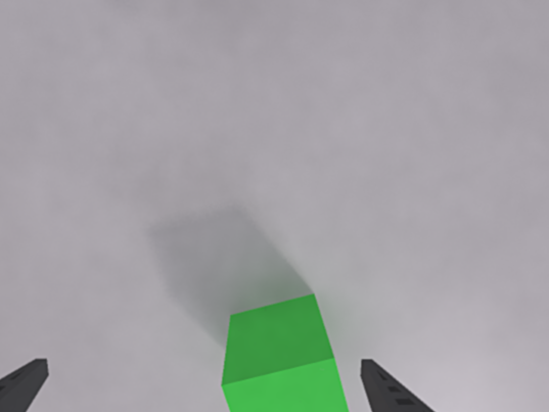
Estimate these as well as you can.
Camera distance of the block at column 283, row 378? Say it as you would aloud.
One hundred ninety-nine millimetres.
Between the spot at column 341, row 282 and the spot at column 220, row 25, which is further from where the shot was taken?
The spot at column 341, row 282.
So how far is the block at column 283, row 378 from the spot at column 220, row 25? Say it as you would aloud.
One hundred ninety-five millimetres.
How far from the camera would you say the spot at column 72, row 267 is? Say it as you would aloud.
Two hundred fifty-five millimetres.
